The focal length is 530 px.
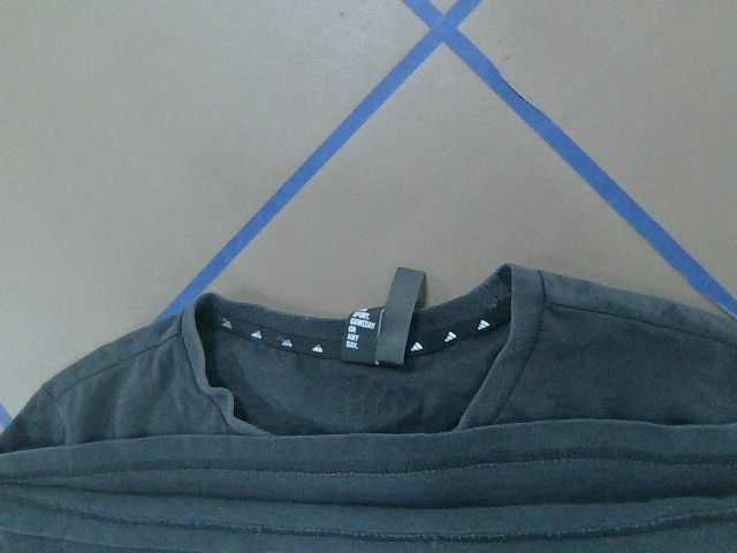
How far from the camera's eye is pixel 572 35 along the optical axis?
0.909 feet

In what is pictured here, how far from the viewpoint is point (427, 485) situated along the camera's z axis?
288 millimetres

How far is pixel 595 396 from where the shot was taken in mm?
273

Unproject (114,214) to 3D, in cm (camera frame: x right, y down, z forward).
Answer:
(-16.8, -3.9, 34.9)

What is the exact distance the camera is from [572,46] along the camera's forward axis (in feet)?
0.91

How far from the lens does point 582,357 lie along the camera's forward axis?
0.27 m

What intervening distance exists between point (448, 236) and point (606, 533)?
16.8 centimetres

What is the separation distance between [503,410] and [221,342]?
0.17 meters

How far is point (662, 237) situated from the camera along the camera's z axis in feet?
0.87

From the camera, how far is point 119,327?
34.9 cm

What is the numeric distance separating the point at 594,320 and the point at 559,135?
3.85 inches

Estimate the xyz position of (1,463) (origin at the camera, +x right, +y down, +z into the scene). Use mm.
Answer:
(-253, 130, 364)

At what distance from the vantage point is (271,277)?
0.32 meters

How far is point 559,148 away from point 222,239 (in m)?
0.20

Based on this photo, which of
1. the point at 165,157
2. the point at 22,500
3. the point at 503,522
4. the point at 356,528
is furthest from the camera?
the point at 22,500

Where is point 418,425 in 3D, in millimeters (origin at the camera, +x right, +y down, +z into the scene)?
(27, 84, 296)

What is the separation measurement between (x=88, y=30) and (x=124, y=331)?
205 mm

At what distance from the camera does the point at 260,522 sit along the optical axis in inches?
12.45

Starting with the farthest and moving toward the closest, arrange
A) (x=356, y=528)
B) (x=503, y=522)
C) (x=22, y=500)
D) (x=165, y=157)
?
1. (x=22, y=500)
2. (x=165, y=157)
3. (x=356, y=528)
4. (x=503, y=522)

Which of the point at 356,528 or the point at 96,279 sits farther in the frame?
the point at 96,279

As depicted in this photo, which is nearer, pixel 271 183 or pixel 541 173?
pixel 541 173

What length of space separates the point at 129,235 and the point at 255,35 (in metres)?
0.15

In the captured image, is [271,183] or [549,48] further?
[271,183]
